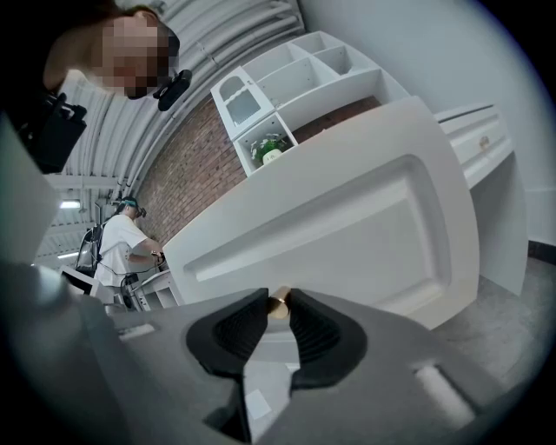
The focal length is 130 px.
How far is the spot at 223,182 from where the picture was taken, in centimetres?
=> approx. 106.5 centimetres
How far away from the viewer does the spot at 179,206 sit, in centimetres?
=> approx. 128.8 centimetres
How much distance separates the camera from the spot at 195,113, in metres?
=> approx. 1.160 metres
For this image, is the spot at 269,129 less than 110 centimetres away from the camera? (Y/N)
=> Y
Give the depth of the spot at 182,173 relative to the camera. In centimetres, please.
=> approx. 123.8 centimetres
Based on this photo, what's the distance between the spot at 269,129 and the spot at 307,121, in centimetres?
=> approx. 29.0 centimetres
